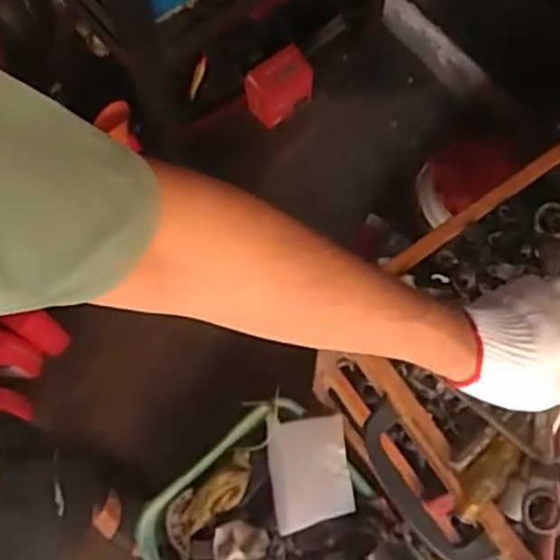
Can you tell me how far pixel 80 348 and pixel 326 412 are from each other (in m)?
0.543

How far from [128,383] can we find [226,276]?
104.6 centimetres

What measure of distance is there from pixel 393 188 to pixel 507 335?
1.062 metres

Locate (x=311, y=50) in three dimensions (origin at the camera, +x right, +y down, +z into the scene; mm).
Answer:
(75, -536, 1595)

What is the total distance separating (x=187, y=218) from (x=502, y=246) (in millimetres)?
401

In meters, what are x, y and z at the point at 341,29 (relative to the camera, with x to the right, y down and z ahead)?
(0.141, -0.578, 1.567)

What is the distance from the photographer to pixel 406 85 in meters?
1.608

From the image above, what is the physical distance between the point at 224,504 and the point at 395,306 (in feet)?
2.843

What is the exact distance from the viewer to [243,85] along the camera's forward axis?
1527 mm

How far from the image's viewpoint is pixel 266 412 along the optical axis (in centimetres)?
127.8

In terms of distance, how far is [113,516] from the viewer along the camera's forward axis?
136.9 cm

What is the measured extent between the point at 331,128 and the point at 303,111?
3.04 inches

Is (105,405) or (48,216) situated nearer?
(48,216)

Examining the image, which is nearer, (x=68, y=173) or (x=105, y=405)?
(x=68, y=173)

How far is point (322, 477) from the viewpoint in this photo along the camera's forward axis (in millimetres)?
1248

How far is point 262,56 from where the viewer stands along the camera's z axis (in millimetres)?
1539

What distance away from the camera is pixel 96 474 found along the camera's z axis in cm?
135.8

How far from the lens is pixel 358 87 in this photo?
1621 millimetres

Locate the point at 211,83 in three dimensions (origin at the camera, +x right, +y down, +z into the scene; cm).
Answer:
(-15.1, -44.1, 154.6)

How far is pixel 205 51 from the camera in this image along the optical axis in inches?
58.91
